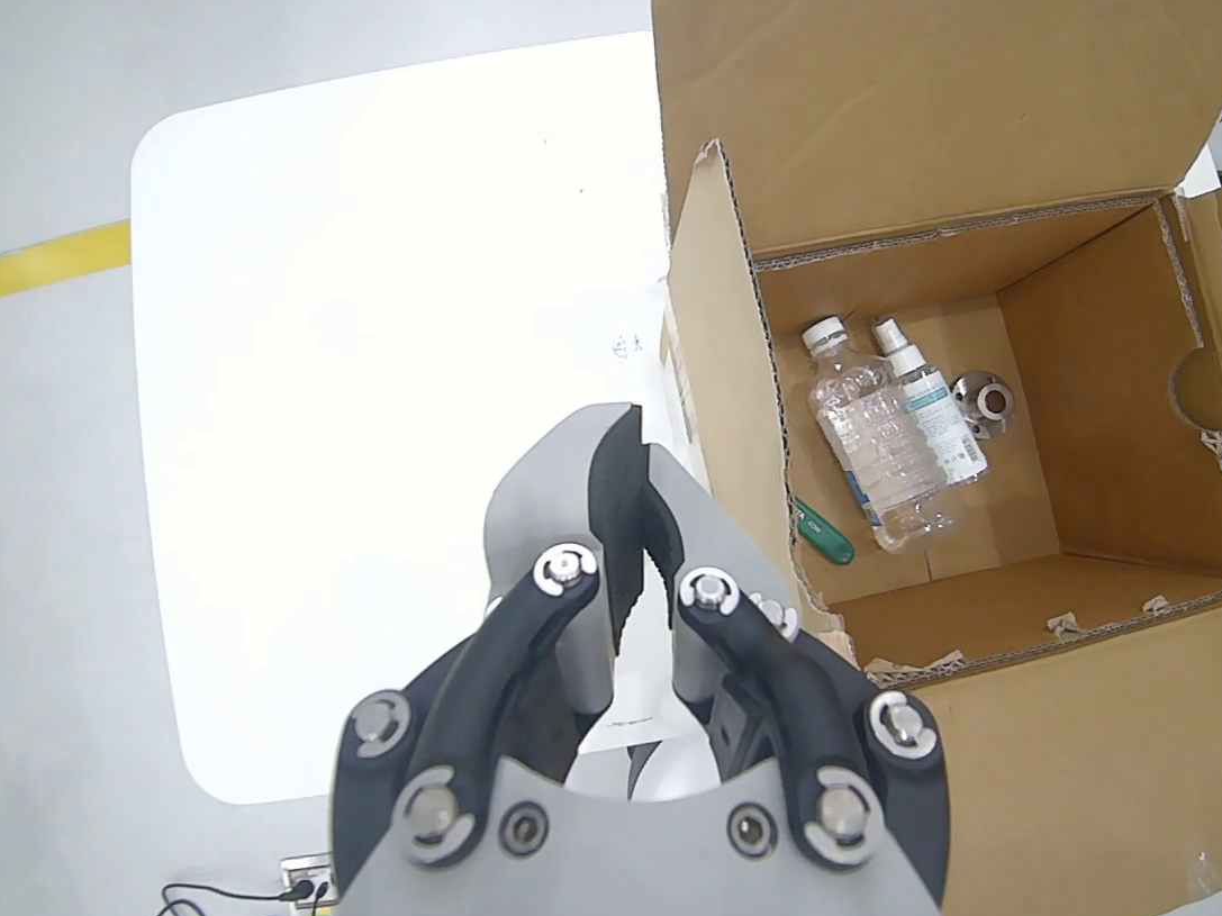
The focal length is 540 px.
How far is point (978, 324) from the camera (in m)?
0.443
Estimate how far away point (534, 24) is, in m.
1.107
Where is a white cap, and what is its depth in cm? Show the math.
Pixel: (905, 357)
Endpoints: (884, 321), (912, 370)
Size in pixels = sqrt((912 - 884)^2 + (370 - 321)^2) = 56 px
Real size: about 4.4 cm
Distance = focal length * real size / size in pixels = 540 * 4.4 / 56 = 42.4 cm
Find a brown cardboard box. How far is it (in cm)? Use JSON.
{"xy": [960, 147], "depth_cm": 25.6}
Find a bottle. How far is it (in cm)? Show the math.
Pixel: (885, 456)
Endpoints: (819, 322), (924, 535)
Size in pixels = sqrt((924 - 819)^2 + (535 - 322)^2) = 237 px
Real size: about 17.5 cm
Distance = focal length * real size / size in pixels = 540 * 17.5 / 237 = 39.9 cm
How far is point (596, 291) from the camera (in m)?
0.447
